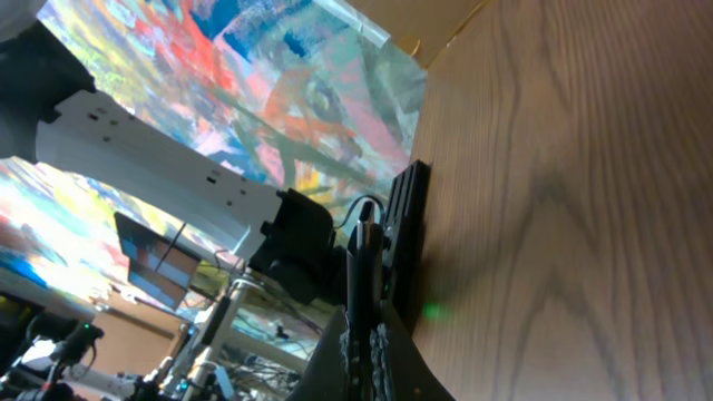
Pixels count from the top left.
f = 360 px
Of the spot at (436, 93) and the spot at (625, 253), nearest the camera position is the spot at (625, 253).
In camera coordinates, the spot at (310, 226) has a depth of 36 centimetres.
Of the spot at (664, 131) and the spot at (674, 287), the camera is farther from the spot at (664, 131).
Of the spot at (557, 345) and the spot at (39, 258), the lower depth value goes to the spot at (557, 345).
